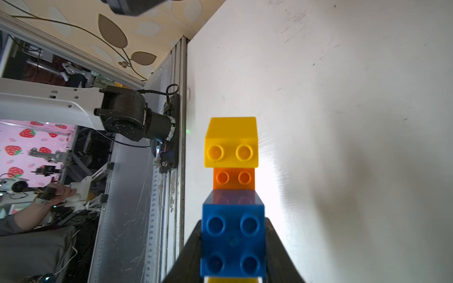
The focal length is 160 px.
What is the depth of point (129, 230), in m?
0.453
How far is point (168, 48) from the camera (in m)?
0.558
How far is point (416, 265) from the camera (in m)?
0.120
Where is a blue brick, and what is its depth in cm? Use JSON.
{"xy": [233, 227], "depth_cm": 7.8}
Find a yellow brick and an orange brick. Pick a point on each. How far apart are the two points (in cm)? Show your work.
Yellow brick: at (232, 145), depth ~ 9.5 cm
Orange brick: at (234, 179), depth ~ 10.4 cm
Gap in the image plane ~ 2.1 cm
Depth gap = 10.4 - 9.5 = 0.9 cm
Straight-line distance = sqrt(gap in the image plane**2 + depth gap**2) = sqrt(2.1**2 + 0.9**2) = 2.3 cm
